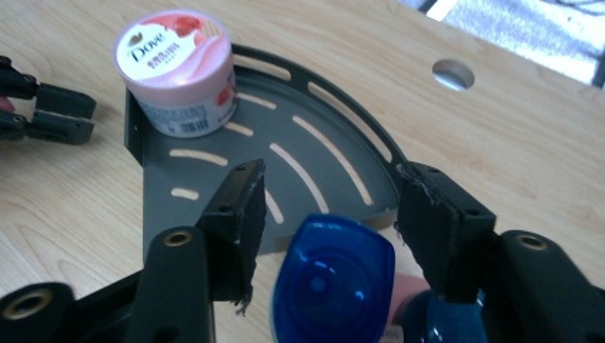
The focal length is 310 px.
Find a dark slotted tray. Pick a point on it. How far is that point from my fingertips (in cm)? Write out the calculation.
Where the fingertips would meet: at (326, 195), depth ≈ 11.2 cm
Dark slotted tray: at (298, 126), depth ≈ 31.2 cm
Forward = object depth − fingertip depth = 31.2 − 11.2 = 20.0 cm
Right of the fingertips ≈ -1.1 cm
Down from the fingertips ≈ -5.4 cm
Distance = √(forward² + right² + down²) = √(20.0² + (-1.1)² + (-5.4)²) = 20.7 cm
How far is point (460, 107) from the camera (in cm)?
33.9
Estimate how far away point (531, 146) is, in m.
0.32
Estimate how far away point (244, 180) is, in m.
0.09
